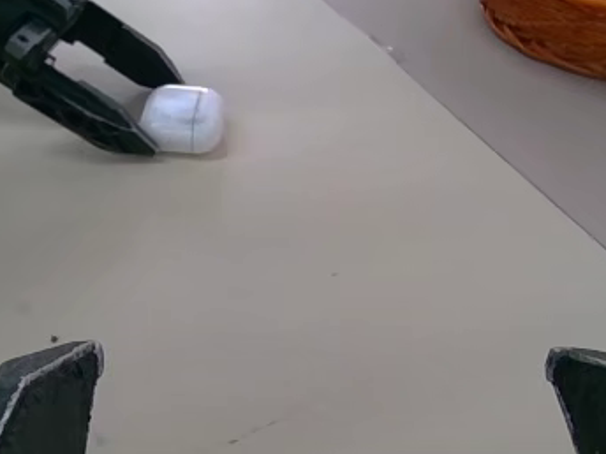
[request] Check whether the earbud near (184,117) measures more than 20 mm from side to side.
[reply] yes
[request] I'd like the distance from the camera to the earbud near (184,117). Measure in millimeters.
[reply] 367 mm
